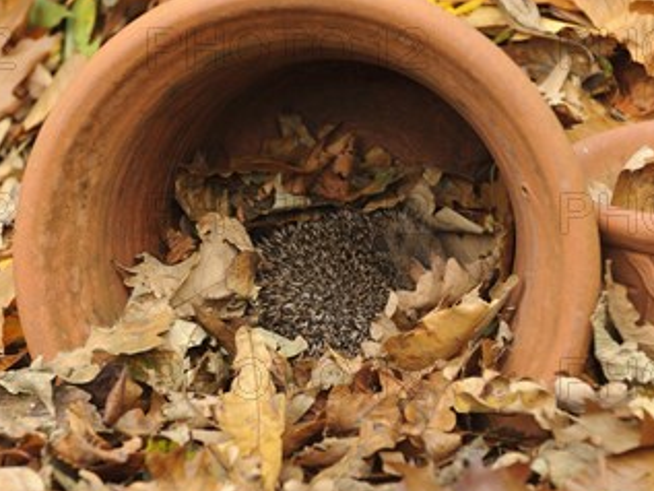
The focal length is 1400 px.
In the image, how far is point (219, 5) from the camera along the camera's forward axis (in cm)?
240

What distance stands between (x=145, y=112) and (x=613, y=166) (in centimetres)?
85

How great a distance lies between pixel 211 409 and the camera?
7.41ft

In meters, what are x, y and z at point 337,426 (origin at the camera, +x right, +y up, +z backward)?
(0.02, -0.29, -2.25)

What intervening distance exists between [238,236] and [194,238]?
14cm

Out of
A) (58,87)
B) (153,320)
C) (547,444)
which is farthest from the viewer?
(58,87)

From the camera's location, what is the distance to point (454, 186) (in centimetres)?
279

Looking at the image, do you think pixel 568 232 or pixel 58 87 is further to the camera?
pixel 58 87

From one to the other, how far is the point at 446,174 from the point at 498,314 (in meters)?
0.45

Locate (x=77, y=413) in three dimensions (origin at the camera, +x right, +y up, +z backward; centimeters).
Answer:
(-40, -27, -223)

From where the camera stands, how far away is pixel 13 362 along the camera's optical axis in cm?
259

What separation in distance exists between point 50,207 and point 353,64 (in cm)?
66

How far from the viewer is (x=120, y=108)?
254 cm

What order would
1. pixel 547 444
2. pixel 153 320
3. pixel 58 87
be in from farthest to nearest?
pixel 58 87
pixel 153 320
pixel 547 444

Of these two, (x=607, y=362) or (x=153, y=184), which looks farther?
(x=153, y=184)

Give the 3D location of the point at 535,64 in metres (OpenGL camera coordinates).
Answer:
(0.42, 0.36, -2.83)

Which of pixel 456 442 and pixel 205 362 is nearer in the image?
pixel 456 442

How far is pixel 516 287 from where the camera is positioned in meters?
2.44

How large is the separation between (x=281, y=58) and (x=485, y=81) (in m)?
0.46

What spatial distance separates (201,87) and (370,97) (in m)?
0.38

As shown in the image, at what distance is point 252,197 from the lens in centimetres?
285

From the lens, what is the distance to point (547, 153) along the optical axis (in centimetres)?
227

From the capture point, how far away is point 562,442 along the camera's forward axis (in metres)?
2.05
